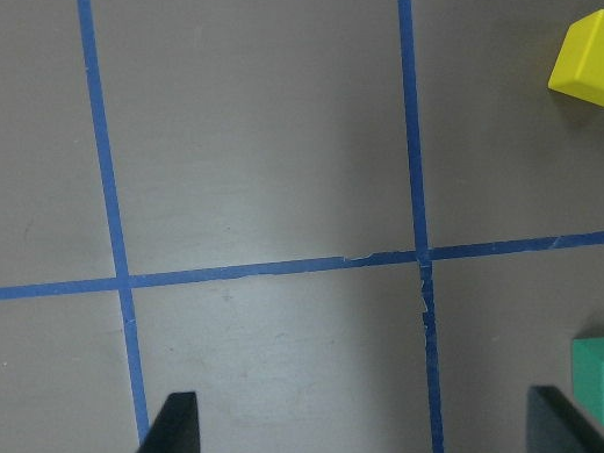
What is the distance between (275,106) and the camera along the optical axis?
404 millimetres

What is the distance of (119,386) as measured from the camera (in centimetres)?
44.2

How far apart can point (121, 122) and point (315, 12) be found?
168mm

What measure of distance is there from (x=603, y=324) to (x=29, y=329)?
454mm

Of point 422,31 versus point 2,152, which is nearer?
point 422,31

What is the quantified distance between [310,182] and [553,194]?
18.6cm

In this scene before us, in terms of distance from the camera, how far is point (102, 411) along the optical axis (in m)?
0.446

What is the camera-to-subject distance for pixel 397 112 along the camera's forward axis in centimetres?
40.1

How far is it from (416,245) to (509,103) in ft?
0.418

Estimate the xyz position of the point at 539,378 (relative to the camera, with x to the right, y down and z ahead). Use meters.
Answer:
(0.189, 0.121, 0.428)

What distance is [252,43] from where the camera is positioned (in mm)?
398

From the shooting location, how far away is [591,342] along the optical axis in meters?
0.413

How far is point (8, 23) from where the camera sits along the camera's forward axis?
40.2 cm

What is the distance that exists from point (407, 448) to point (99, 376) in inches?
10.05

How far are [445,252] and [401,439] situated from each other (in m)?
0.157

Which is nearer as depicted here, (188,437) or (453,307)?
(188,437)

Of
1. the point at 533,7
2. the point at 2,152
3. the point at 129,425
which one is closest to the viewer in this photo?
the point at 533,7

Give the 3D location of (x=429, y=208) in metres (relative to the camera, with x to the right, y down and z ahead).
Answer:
(0.098, -0.014, 0.411)

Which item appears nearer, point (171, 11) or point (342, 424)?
point (171, 11)

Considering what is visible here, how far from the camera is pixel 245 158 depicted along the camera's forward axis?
411 millimetres

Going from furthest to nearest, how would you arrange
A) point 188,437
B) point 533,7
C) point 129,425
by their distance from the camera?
point 129,425, point 533,7, point 188,437

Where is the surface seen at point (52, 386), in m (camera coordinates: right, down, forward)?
(-0.201, 0.129, 0.445)

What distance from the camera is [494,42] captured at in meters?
0.391
